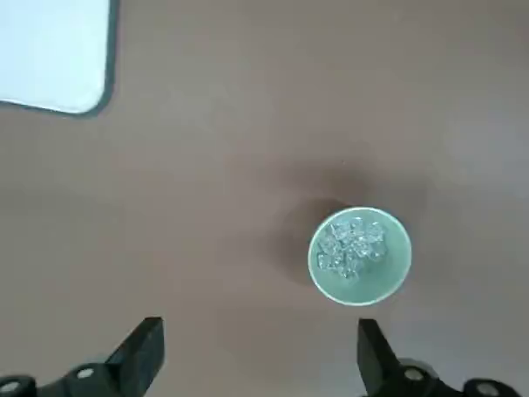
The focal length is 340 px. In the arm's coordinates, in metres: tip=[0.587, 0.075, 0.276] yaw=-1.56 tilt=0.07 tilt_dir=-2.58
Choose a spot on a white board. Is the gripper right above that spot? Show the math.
White board: pixel (52, 52)
Where the gripper would land: (269, 212)
Error right in the picture ≈ -0.244 m
Error up in the picture ≈ 0.189 m
Picture right, in the arm's axes = (cos(yaw), sin(yaw)) = (cos(-1.56), sin(-1.56)) = (0.011, -1.000)
Picture up, in the arm's axes = (-sin(yaw), cos(yaw)) = (1.000, 0.011)
Move = error right × picture right + error up × picture up = -0.244 × (0.011, -1.000) + 0.189 × (1.000, 0.011) = (0.186, 0.246) m
Goal = tip + move = (0.587, 0.075) + (0.186, 0.246) = (0.773, 0.321) m
Length of the move = √(0.186² + 0.246²) = 0.308 m
Lined up (within 0.02 m)? 0.308 ≥ 0.02, so no
